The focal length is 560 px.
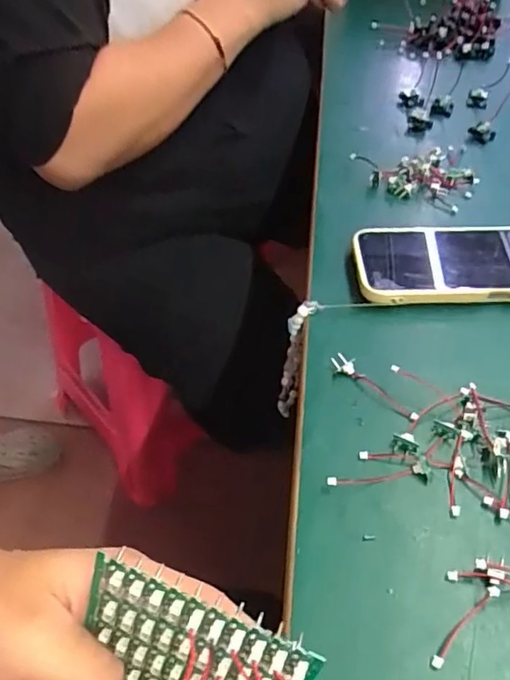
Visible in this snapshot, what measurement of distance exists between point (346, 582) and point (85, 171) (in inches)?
17.45

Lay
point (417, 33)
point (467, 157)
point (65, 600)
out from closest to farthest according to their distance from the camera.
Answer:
point (65, 600)
point (467, 157)
point (417, 33)

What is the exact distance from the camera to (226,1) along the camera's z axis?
23.72 inches

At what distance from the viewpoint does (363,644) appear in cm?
24.6

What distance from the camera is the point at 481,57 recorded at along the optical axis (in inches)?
30.42

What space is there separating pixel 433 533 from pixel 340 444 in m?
0.073

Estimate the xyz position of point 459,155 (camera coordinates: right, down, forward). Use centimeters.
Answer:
(20.7, -18.2, 59.7)

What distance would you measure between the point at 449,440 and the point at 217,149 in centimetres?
45.6

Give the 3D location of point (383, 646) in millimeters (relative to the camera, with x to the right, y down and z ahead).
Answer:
(61, 145, 246)

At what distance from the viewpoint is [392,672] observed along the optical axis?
0.238 metres

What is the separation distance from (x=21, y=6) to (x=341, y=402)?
42.9cm

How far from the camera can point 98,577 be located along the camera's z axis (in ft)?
0.605

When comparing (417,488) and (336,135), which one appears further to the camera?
(336,135)

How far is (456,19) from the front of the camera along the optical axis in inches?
31.76

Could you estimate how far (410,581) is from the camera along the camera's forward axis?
270 mm

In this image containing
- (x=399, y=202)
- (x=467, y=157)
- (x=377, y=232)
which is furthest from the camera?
(x=467, y=157)

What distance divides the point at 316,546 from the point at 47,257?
54.1cm

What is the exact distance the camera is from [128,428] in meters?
0.996

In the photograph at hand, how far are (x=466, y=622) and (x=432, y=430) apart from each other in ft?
0.369

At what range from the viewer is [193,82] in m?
0.551

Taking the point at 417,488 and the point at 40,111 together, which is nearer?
the point at 417,488

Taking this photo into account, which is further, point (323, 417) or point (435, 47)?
point (435, 47)

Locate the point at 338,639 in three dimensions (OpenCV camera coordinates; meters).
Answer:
(0.039, 0.143, 0.247)
